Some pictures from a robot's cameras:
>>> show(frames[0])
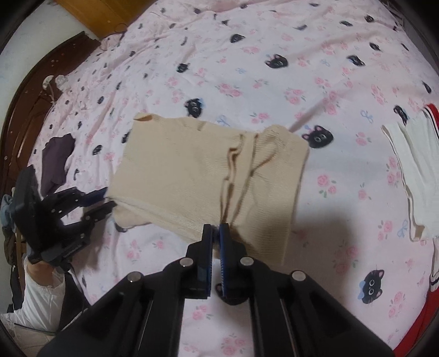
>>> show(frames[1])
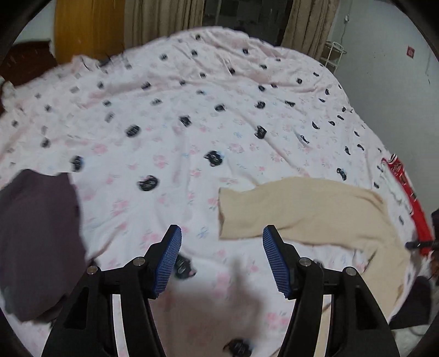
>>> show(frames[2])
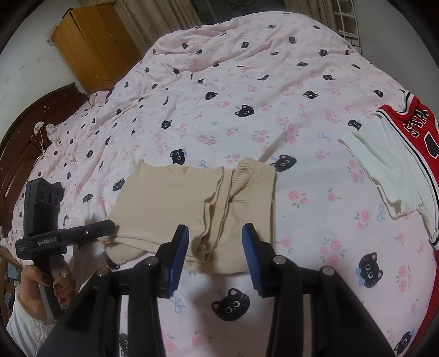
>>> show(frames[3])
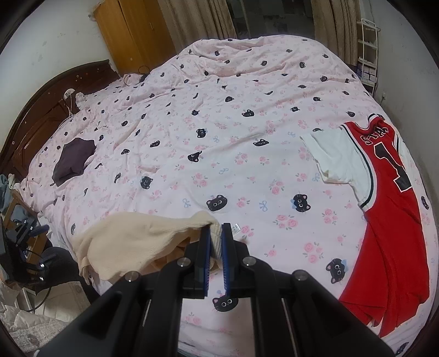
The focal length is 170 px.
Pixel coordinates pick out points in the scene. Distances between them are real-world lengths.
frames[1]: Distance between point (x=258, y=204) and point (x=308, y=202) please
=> The distance separating point (x=258, y=204) and point (x=308, y=202) is roughly 91 mm.
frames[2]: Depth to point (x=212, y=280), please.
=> Measured from the camera, point (x=212, y=280) is 136 mm away.
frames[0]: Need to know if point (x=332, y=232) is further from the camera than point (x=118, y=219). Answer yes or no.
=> no
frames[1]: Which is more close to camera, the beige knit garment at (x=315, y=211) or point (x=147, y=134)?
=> Comparing how far the beige knit garment at (x=315, y=211) and point (x=147, y=134) are from the camera, the nearer is the beige knit garment at (x=315, y=211).
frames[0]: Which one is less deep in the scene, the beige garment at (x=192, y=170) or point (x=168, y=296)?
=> Depth-wise, of the beige garment at (x=192, y=170) and point (x=168, y=296), the nearer is point (x=168, y=296).
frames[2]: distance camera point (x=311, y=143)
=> The estimated depth of point (x=311, y=143) from the camera is 187 mm.
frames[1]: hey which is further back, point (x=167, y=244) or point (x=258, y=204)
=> Given point (x=167, y=244) and point (x=258, y=204), the farther one from the lens is point (x=258, y=204).
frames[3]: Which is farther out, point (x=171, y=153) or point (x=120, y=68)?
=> Depth comparison of point (x=171, y=153) and point (x=120, y=68): the farther is point (x=120, y=68).
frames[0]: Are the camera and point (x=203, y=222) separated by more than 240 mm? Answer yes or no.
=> no
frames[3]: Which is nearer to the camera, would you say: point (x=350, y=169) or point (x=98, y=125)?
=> Out of point (x=350, y=169) and point (x=98, y=125), closest to the camera is point (x=350, y=169).
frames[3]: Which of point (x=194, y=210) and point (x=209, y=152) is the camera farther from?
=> Of point (x=194, y=210) and point (x=209, y=152), the one with the larger depth is point (x=209, y=152).
